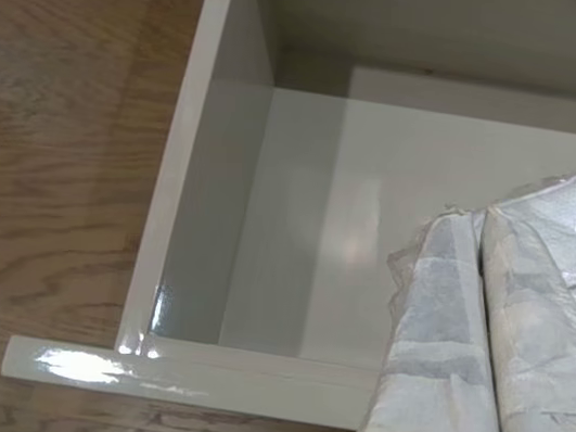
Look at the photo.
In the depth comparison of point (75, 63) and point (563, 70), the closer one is point (563, 70).
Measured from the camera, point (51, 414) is 95.1 cm away.
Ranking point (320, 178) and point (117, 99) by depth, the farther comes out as point (117, 99).
